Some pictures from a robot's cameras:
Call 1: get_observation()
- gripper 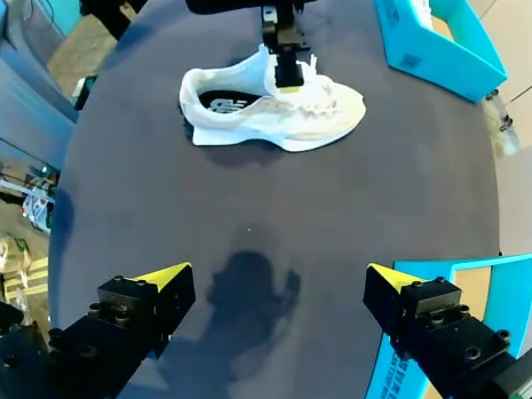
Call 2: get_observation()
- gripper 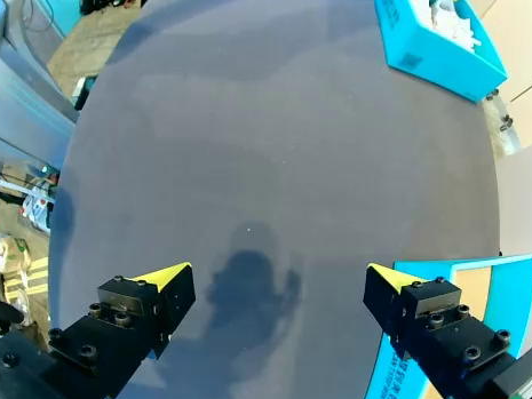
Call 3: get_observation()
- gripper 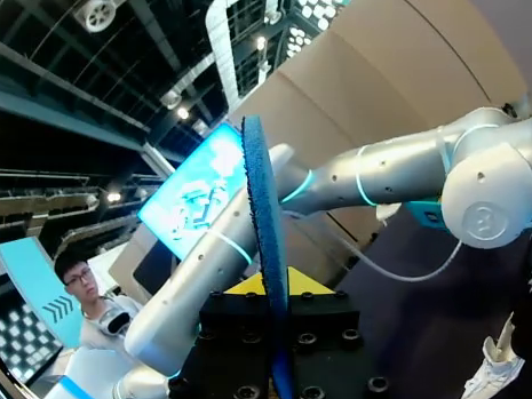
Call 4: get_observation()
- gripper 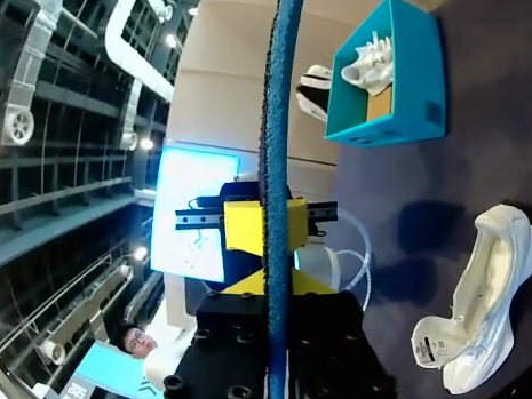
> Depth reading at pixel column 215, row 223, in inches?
7.5 inches
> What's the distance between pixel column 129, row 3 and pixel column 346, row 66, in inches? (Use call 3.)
151.3 inches
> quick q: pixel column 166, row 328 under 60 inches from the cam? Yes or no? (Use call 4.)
No
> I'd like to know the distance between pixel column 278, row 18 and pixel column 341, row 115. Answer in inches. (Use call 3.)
204.8 inches
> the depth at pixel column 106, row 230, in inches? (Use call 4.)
199.0 inches
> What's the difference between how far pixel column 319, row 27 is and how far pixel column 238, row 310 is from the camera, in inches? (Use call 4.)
69.2 inches
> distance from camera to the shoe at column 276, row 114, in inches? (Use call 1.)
11.9 inches
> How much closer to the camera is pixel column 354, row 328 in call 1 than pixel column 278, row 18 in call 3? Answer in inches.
191.5 inches
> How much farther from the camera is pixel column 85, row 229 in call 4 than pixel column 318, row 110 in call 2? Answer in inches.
150.6 inches
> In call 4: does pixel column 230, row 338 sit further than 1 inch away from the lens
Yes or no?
Yes
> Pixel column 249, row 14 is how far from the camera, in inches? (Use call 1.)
17.1 inches
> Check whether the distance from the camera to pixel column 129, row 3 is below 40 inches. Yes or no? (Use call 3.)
No
